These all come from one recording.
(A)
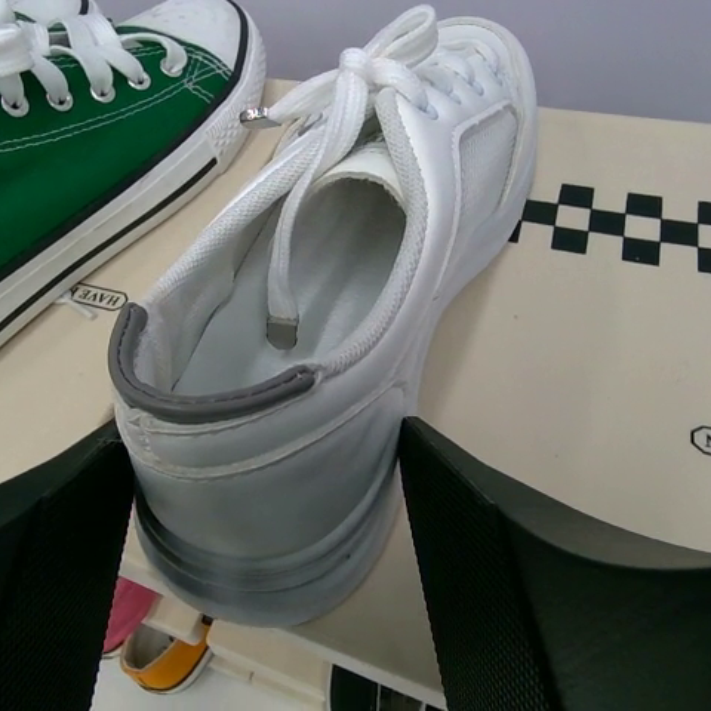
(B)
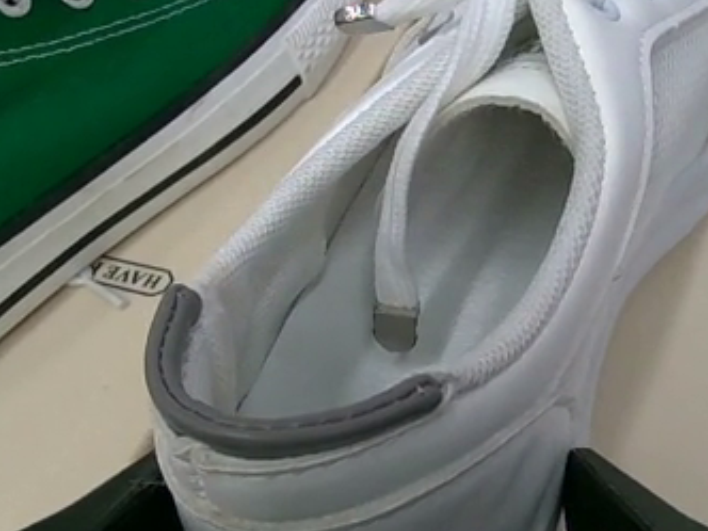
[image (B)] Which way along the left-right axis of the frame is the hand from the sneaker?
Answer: right
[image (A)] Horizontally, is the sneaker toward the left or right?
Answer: left
